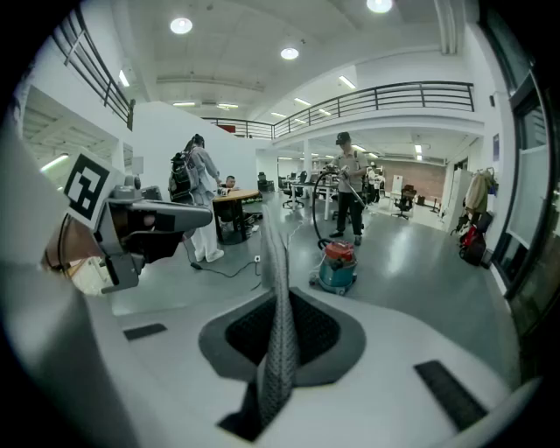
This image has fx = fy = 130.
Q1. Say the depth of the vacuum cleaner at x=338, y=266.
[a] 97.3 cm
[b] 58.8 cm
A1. [a]

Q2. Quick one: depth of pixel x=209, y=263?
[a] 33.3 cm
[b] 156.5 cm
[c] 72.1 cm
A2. [b]

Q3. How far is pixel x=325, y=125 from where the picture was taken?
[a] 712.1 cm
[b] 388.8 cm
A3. [b]

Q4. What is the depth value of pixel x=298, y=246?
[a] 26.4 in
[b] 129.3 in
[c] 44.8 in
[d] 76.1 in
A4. [d]

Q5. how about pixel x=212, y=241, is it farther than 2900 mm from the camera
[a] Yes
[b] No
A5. [b]

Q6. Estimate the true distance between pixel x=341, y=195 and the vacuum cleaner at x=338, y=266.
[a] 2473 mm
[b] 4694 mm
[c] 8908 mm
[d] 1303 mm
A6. [d]

